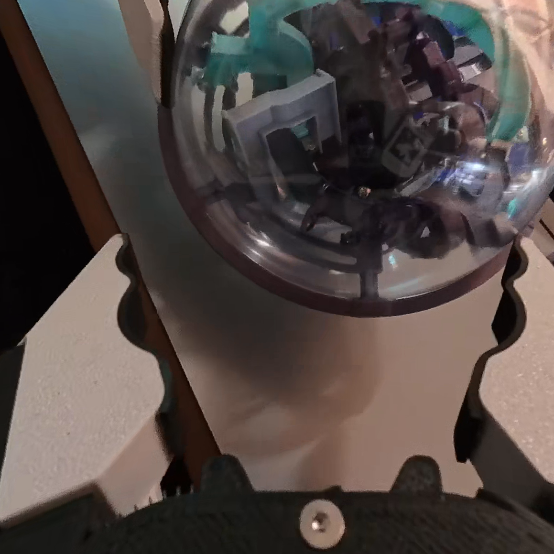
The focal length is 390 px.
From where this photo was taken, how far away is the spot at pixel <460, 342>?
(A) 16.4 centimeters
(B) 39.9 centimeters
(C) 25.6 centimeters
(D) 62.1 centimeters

(C)

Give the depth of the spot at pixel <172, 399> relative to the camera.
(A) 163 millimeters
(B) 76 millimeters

(B)

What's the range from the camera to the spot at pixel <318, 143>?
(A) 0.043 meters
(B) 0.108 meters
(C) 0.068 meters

(B)

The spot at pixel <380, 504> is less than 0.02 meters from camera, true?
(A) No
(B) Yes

(A)

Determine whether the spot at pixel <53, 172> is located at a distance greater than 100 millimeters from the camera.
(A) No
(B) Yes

(B)

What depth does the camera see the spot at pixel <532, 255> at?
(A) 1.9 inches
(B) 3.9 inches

(B)

